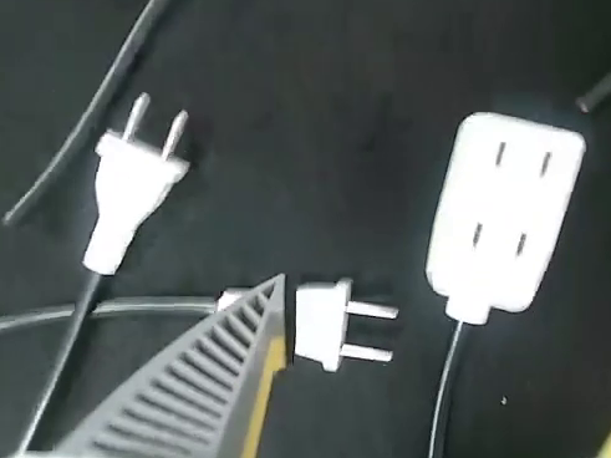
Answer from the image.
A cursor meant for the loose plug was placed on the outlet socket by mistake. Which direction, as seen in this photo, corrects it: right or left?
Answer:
Left
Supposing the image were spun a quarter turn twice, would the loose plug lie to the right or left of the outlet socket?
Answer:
Right
